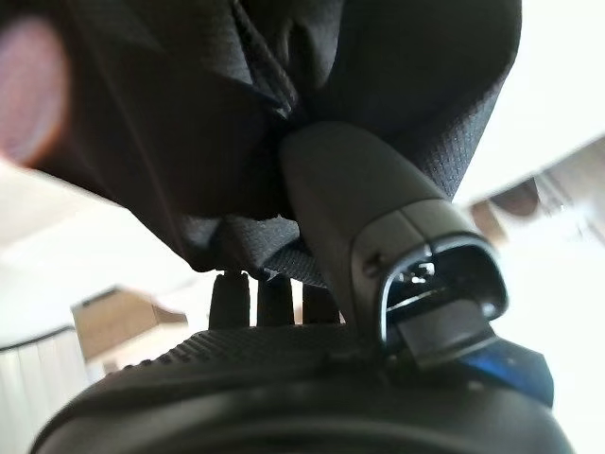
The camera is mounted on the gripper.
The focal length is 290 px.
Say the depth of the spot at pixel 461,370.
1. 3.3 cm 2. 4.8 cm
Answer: 2
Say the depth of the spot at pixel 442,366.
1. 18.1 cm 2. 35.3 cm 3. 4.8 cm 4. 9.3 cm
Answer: 3
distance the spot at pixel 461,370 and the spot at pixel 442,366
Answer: 0.3 cm
